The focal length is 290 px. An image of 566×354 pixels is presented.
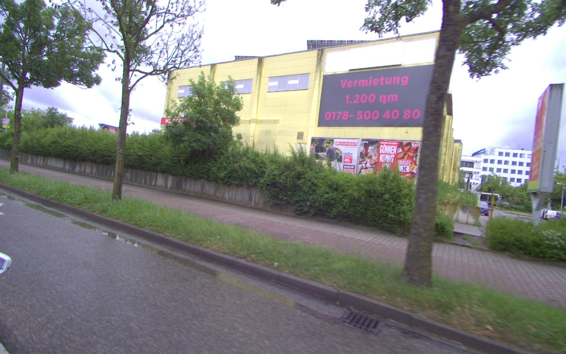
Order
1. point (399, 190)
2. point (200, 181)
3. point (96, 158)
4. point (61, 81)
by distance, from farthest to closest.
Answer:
1. point (96, 158)
2. point (61, 81)
3. point (200, 181)
4. point (399, 190)

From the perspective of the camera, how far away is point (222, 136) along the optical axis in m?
14.0

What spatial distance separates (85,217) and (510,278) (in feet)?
34.0

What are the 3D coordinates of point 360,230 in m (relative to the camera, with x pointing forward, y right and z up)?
(9.99, 2.61, -1.50)

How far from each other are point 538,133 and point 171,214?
11.3 m

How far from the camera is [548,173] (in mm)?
8266

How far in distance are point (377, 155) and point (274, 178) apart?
9107 mm

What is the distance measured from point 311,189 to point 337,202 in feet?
3.83

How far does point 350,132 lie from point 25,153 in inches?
1165

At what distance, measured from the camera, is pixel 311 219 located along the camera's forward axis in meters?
11.3

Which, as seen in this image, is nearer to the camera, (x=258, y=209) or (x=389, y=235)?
(x=389, y=235)

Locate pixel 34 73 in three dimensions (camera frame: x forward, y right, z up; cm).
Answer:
(1307, -1123, 481)

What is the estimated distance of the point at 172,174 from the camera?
16.3 metres

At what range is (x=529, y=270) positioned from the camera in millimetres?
7007

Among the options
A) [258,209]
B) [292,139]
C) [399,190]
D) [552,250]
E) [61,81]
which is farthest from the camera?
[292,139]

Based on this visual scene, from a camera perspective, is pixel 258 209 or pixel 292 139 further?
pixel 292 139

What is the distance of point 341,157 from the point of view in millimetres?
20018

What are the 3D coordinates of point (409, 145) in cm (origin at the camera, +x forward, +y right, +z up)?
(1785, 766, 231)

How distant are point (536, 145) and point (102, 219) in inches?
509

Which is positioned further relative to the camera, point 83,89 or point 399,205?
point 83,89

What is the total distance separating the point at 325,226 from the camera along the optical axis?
994 cm

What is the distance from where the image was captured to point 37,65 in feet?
42.7

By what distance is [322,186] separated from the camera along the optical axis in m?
11.4
